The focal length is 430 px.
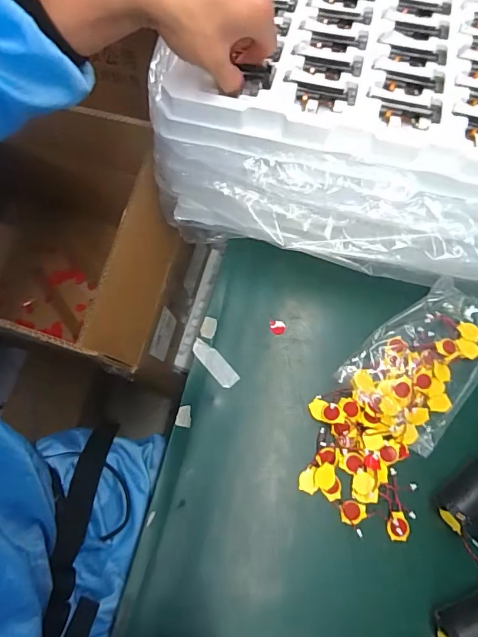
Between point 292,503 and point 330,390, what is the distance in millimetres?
116

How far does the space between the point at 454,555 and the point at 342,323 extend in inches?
9.43

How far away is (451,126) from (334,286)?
18.6 centimetres

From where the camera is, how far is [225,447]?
419mm

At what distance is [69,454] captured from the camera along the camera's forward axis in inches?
21.36

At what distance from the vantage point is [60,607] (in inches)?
16.78

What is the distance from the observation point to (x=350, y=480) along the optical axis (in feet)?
1.342

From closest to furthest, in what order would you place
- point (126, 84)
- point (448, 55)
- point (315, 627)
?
point (315, 627) < point (448, 55) < point (126, 84)

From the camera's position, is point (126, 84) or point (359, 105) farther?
point (126, 84)

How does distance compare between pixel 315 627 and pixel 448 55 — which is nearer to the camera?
pixel 315 627

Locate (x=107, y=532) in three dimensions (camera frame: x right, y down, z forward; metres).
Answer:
(-0.156, 0.254, 0.506)

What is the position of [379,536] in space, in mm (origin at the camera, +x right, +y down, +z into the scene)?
(129, 200, 393)

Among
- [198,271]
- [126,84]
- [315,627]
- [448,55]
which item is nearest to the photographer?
[315,627]

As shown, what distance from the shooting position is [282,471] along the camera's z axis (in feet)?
1.359

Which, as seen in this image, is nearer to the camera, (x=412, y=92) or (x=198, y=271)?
(x=412, y=92)

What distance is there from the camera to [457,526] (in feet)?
1.285

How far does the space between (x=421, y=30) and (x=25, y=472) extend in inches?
21.70

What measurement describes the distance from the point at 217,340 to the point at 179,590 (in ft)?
0.769

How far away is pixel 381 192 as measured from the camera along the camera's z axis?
1.297ft

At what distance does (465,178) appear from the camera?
37.2 cm

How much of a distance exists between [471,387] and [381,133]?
275 mm

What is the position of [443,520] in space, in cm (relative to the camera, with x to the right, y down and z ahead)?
(19.0, 18.8, 39.7)

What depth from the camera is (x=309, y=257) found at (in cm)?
48.4
